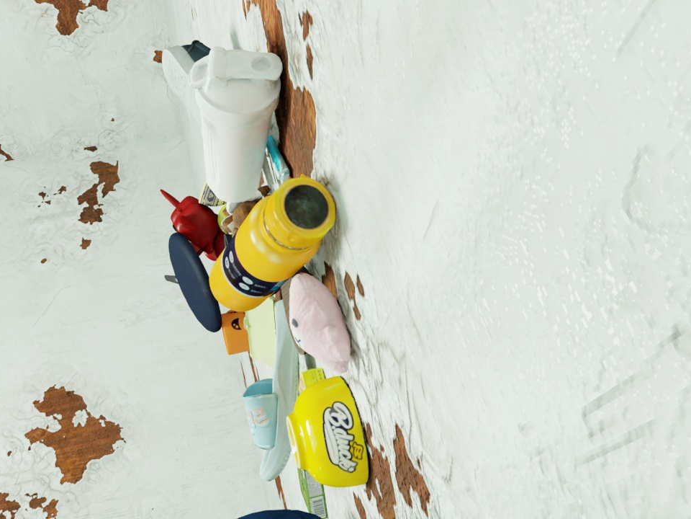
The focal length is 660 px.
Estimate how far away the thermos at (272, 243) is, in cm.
69.3
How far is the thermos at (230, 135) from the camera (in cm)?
79.0
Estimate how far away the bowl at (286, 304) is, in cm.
77.8
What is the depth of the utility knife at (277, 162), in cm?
81.7
